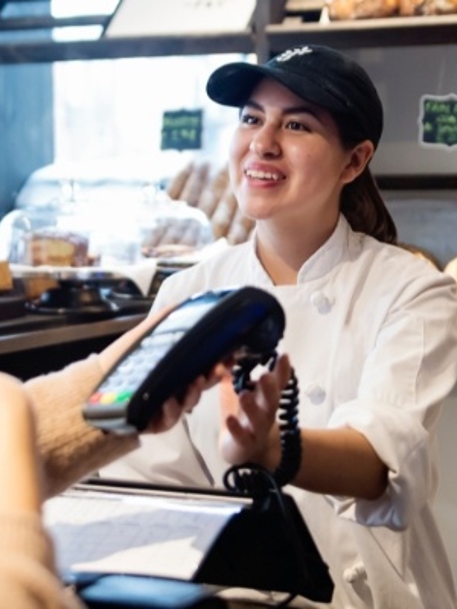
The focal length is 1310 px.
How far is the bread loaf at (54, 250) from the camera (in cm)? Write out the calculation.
Opposite edges: (27, 246), (88, 247)
Real size ≈ 15.4 cm
Size in the image = √((88 - 27)² + (247 - 246)²) = 61 px
Depth = focal length · real size / size in the image = 1310 · 15.4 / 61 = 330.7 cm
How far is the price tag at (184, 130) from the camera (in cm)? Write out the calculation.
Opposite edges: (160, 129), (203, 129)
Real size ≈ 12.2 cm
Size in the image = 203 - 160 = 43 px
Depth = focal length · real size / size in the image = 1310 · 12.2 / 43 = 371.7 cm
